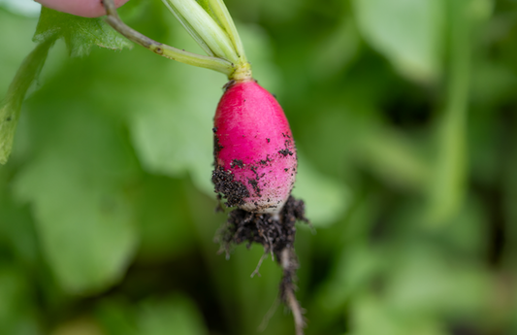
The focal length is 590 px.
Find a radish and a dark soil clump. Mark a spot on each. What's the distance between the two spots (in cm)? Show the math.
Radish: at (252, 150), depth ≈ 15.0 cm
Dark soil clump: at (264, 227), depth ≈ 16.2 cm
Gap across the image ≈ 2.1 cm
Depth gap = 16.2 − 15.0 = 1.2 cm
Total distance = √(gap across the image² + depth gap²) = √(2.1² + 1.2²) = 2.4 cm
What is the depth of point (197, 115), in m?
0.241
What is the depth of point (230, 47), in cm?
14.9
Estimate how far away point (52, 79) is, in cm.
23.8
